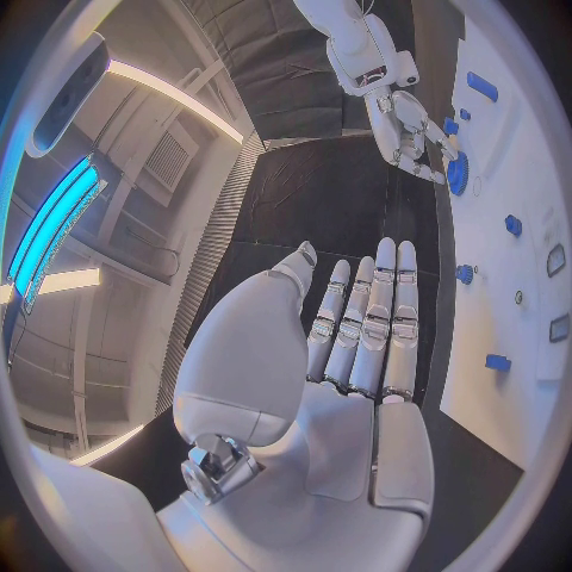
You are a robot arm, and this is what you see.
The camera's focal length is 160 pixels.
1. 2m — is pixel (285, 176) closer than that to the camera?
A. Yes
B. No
A
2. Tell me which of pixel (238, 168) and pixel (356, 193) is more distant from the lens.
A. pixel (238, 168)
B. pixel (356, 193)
A
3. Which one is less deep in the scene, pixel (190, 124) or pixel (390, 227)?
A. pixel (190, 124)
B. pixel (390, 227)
B
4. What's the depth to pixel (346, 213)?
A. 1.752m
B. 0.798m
B
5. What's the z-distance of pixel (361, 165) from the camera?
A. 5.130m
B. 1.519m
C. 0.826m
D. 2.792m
C
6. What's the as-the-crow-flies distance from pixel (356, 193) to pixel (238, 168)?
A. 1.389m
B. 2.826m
A
